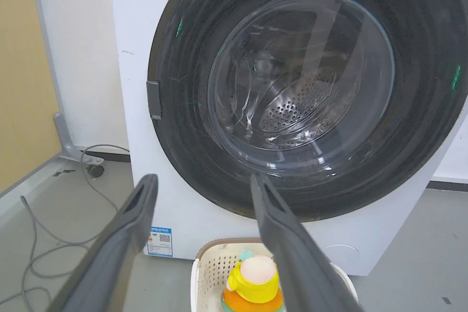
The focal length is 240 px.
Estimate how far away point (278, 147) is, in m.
0.490
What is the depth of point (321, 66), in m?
0.408
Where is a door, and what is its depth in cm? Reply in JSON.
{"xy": [311, 96], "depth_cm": 44.0}
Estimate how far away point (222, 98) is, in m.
0.438
